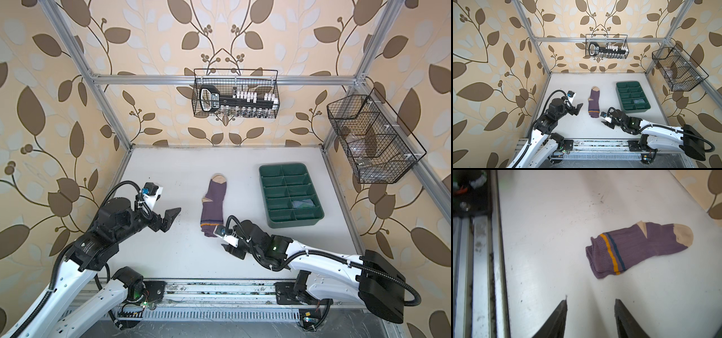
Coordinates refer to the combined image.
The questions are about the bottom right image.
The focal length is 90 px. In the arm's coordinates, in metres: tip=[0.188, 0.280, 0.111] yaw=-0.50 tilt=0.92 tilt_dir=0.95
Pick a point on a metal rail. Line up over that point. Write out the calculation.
Metal rail: at (482, 272)
Spot straight below the gripper: (581, 302)
Offset right in the image ≈ -0.177 m
Offset up in the image ≈ 0.047 m
Image right, in the arm's axes = (cos(yaw), sin(yaw)) = (cos(-0.50), sin(-0.50)) = (0.878, -0.479)
Image up, in the arm's axes = (-sin(yaw), cos(yaw)) = (0.479, 0.878)
Move = offset right × image right + offset up × image up = -0.177 × (0.878, -0.479) + 0.047 × (0.479, 0.878) = (-0.133, 0.126) m
New position = tip + move = (0.188, 0.280) + (-0.133, 0.126) = (0.055, 0.406) m
Length of the move = √((-0.133)² + 0.126²) = 0.183 m
Lined up to begin with (within 0.02 m)? 0.183 ≥ 0.02, so no
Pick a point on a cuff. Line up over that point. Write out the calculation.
Cuff: at (598, 260)
Spot straight below the gripper: (581, 302)
Offset right in the image ≈ 0.033 m
Offset up in the image ≈ 0.079 m
Image right, in the arm's axes = (cos(yaw), sin(yaw)) = (cos(-0.50), sin(-0.50)) = (0.878, -0.479)
Image up, in the arm's axes = (-sin(yaw), cos(yaw)) = (0.479, 0.878)
Move = offset right × image right + offset up × image up = 0.033 × (0.878, -0.479) + 0.079 × (0.479, 0.878) = (0.067, 0.054) m
New position = tip + move = (0.188, 0.280) + (0.067, 0.054) = (0.255, 0.334) m
Length of the move = √(0.067² + 0.054²) = 0.086 m
Lined up to begin with (within 0.02 m)? 0.086 ≥ 0.02, so no
